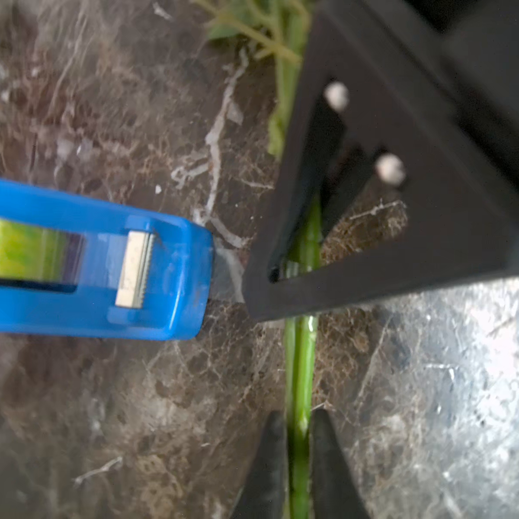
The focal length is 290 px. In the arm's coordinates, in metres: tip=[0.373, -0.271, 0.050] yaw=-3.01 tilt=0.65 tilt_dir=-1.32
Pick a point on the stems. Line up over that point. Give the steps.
Stems: at (299, 360)
Where the gripper would land: (298, 423)
Error right in the picture ≈ 0.001 m
Error up in the picture ≈ 0.020 m
Picture right, in the arm's axes = (cos(yaw), sin(yaw)) = (cos(-3.01), sin(-3.01)) = (-0.991, -0.131)
Picture up, in the arm's axes = (-sin(yaw), cos(yaw)) = (0.131, -0.991)
Move = error right × picture right + error up × picture up = 0.001 × (-0.991, -0.131) + 0.020 × (0.131, -0.991) = (0.002, -0.020) m
Goal = tip + move = (0.373, -0.271) + (0.002, -0.020) = (0.375, -0.291) m
Distance to move = √(0.002² + (-0.020)²) = 0.02010 m
Already lined up (within 0.02 m)? 0.02010 ≥ 0.02, so no
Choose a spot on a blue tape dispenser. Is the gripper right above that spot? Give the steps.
Blue tape dispenser: at (67, 255)
Where the gripper would land: (298, 423)
Error right in the picture ≈ -0.091 m
Error up in the picture ≈ 0.053 m
Picture right, in the arm's axes = (cos(yaw), sin(yaw)) = (cos(-3.01), sin(-3.01)) = (-0.991, -0.131)
Picture up, in the arm's axes = (-sin(yaw), cos(yaw)) = (0.131, -0.991)
Move = error right × picture right + error up × picture up = -0.091 × (-0.991, -0.131) + 0.053 × (0.131, -0.991) = (0.097, -0.041) m
Goal = tip + move = (0.373, -0.271) + (0.097, -0.041) = (0.470, -0.312) m
Distance to move = √(0.097² + (-0.041)²) = 0.105 m
Lined up (within 0.02 m)? 0.105 ≥ 0.02, so no
